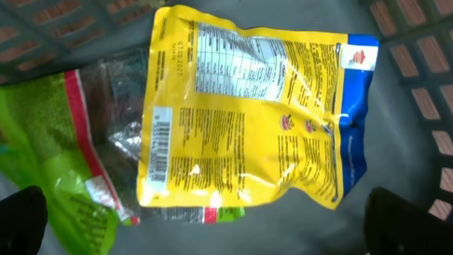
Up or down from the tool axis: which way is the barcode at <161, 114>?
down
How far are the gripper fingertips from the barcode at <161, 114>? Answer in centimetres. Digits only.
10.4
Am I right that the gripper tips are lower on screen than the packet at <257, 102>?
yes
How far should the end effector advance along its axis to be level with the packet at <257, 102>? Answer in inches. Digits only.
4.7
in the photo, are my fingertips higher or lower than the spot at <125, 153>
lower
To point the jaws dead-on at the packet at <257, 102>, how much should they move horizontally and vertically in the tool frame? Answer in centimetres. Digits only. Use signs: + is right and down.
+3.9, +2.5
